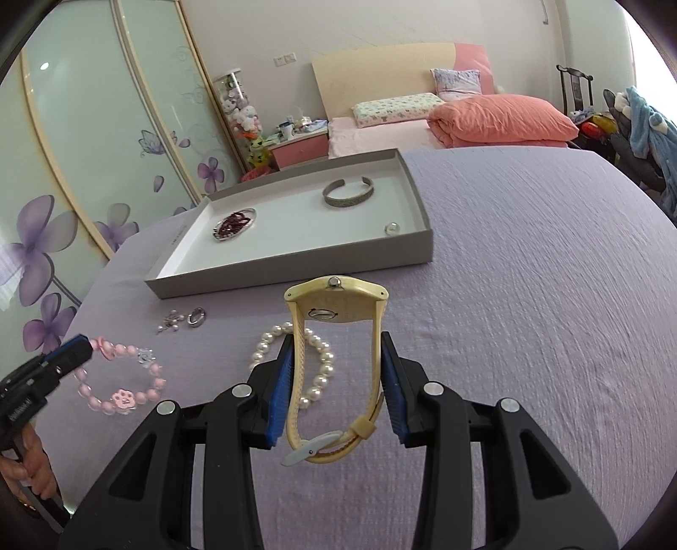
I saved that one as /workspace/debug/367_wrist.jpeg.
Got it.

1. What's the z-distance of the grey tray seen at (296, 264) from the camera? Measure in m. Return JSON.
{"answer_m": 0.220}
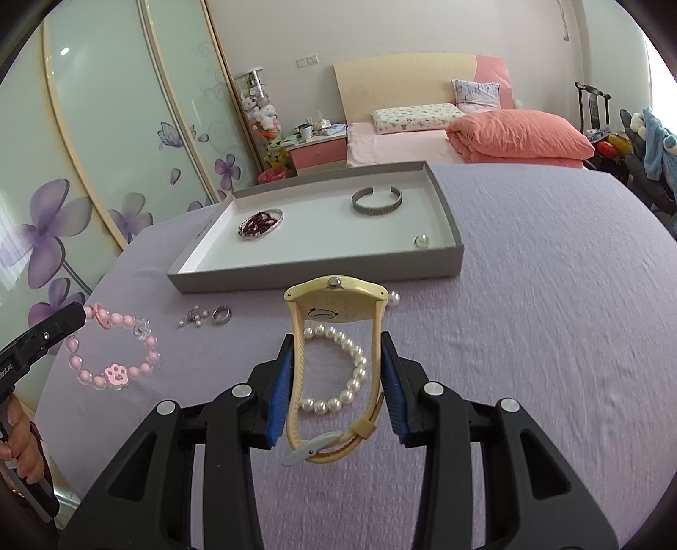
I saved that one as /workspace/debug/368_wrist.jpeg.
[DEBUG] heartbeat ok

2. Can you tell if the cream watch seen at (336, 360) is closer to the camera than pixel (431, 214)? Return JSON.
{"answer": true}
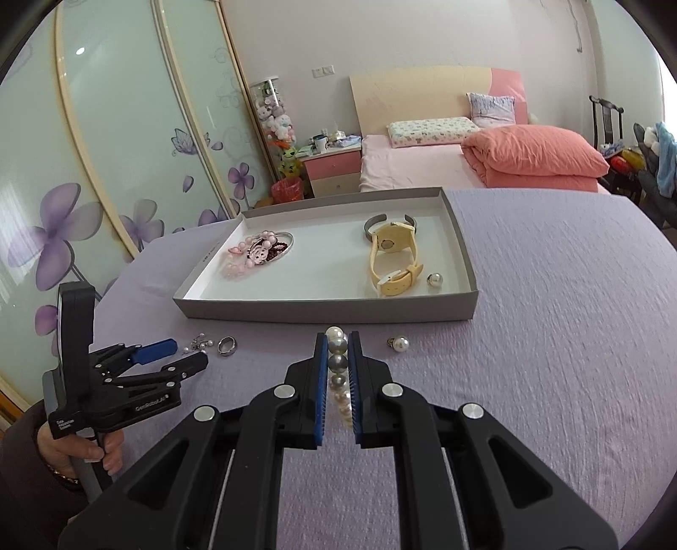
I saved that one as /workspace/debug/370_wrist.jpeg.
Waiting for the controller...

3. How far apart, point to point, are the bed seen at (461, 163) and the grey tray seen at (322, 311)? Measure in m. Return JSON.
{"answer_m": 1.342}
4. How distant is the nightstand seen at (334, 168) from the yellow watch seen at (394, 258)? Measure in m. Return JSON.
{"answer_m": 1.760}
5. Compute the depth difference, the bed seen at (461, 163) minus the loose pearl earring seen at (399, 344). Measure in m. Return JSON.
{"answer_m": 1.002}
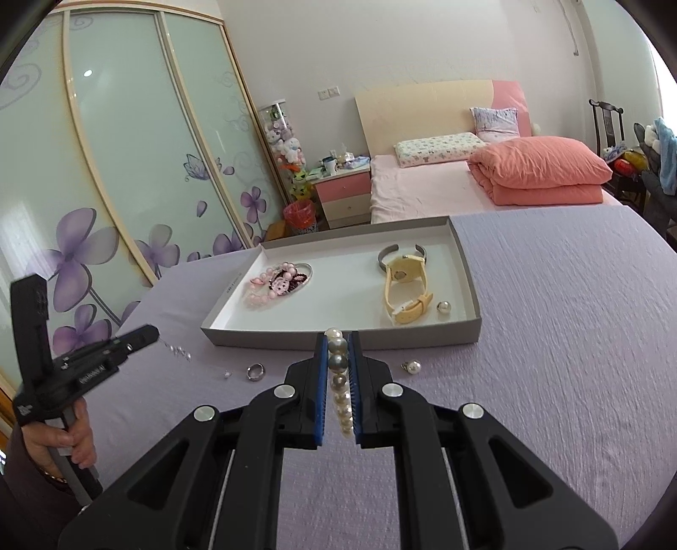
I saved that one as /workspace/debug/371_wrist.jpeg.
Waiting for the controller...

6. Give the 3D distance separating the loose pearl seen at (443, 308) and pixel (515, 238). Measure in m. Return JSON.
{"answer_m": 0.191}
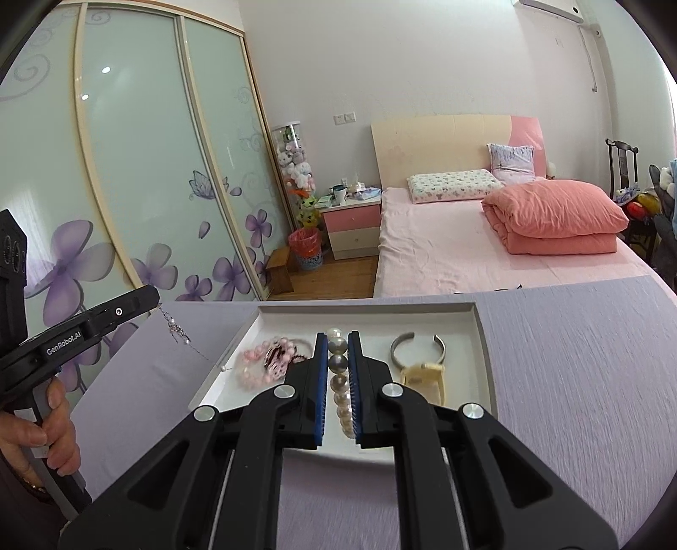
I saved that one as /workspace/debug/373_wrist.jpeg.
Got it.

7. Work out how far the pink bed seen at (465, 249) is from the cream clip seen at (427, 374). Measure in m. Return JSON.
{"answer_m": 0.956}
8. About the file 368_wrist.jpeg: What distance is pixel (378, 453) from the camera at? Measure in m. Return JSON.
{"answer_m": 0.131}
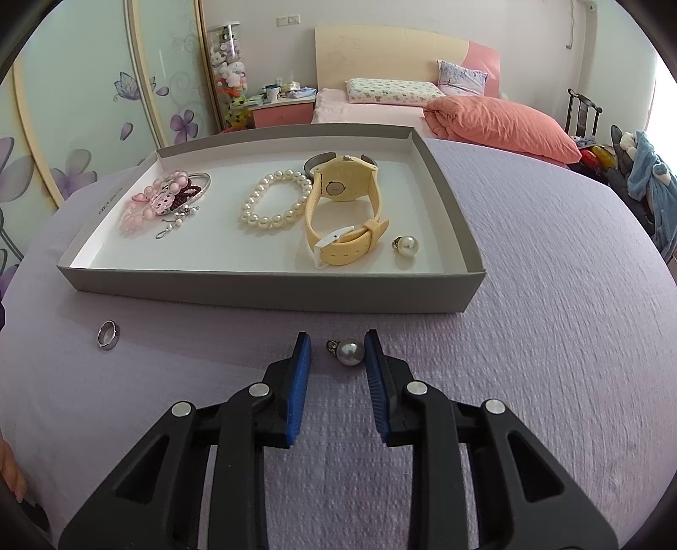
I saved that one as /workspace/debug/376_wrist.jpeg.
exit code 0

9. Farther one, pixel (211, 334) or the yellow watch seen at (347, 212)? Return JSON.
{"answer": "yellow watch seen at (347, 212)"}
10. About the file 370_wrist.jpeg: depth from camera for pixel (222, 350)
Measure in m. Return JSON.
{"answer_m": 0.238}
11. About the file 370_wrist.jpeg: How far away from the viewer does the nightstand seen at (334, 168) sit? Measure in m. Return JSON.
{"answer_m": 1.857}
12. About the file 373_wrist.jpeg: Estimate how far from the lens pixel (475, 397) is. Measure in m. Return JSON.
{"answer_m": 0.220}
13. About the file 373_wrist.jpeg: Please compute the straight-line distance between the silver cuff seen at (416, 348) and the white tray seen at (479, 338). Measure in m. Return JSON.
{"answer_m": 0.079}
